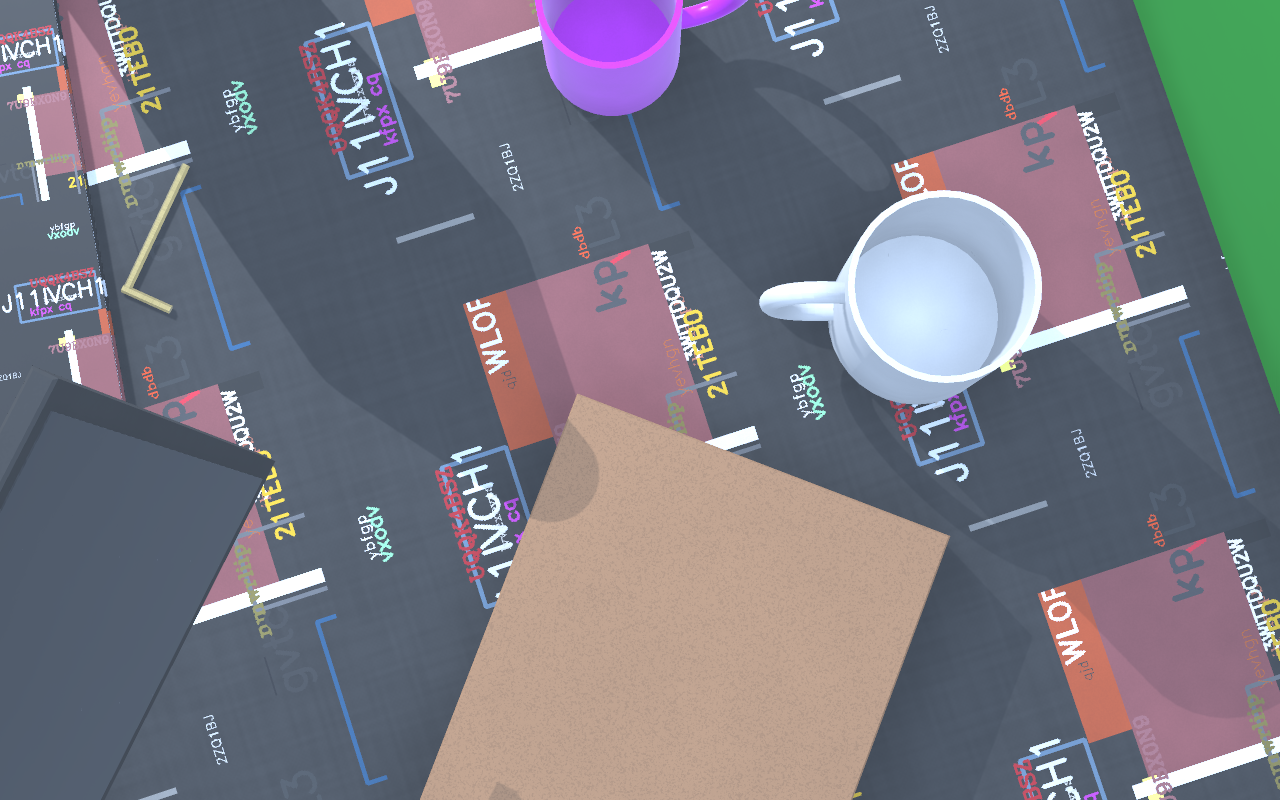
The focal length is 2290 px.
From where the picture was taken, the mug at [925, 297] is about 1123 mm away.
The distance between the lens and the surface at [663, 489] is 1082 mm.
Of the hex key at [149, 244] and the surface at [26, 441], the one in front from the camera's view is the surface at [26, 441].
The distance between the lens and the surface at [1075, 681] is 1110 mm.
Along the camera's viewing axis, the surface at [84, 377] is 1115 mm out.
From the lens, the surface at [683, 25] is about 1111 mm away.
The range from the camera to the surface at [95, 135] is 1135 mm.
